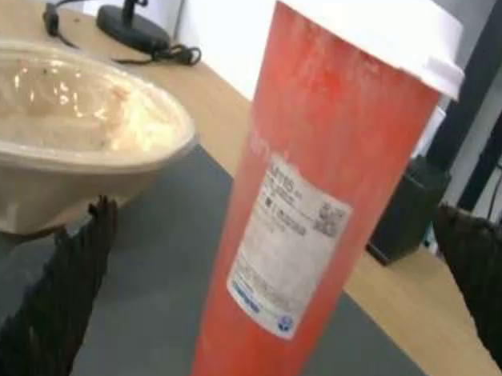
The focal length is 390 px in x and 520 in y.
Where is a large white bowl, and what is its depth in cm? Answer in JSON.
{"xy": [34, 129], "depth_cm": 32.0}
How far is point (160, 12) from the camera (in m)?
0.957
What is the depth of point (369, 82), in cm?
14.2
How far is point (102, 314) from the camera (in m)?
0.269
